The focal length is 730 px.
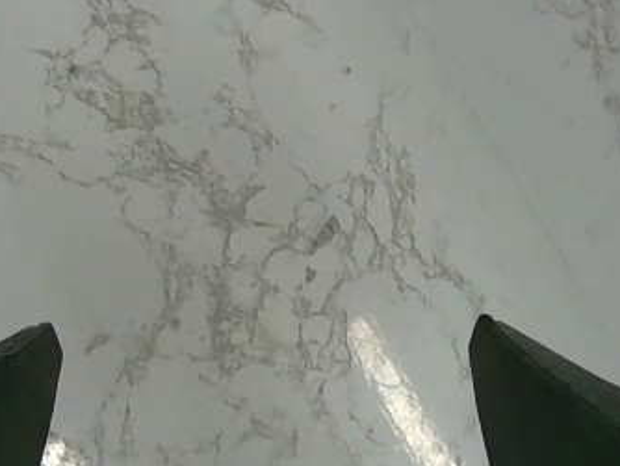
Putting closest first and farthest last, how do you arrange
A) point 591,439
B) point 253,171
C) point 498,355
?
point 591,439 < point 498,355 < point 253,171

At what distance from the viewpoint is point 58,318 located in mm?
347

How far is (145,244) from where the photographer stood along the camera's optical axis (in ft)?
1.187

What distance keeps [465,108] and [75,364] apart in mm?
249

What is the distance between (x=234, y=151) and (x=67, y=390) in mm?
146

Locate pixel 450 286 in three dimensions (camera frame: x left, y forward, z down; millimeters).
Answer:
(-74, 393, 29)

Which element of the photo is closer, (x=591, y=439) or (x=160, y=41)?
(x=591, y=439)

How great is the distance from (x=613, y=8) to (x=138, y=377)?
1.139 feet

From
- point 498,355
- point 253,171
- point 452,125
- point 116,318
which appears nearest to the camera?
point 498,355

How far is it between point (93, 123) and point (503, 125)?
0.224m

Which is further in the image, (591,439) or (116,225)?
(116,225)

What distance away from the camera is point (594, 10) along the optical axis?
44.1 cm

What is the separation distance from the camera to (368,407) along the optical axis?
37.3 centimetres

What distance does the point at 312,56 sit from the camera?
0.398 metres

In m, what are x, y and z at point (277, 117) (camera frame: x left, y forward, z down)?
(0.018, 0.388, -0.061)

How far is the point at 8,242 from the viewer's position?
0.347 meters

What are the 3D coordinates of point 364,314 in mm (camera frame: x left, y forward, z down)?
(-28, 380, 43)

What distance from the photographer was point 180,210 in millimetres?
368

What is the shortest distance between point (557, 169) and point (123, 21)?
252 millimetres

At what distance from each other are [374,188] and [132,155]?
0.419 ft

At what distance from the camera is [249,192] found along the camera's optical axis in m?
0.378

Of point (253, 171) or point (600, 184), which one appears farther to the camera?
point (600, 184)

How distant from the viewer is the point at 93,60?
1.219 feet
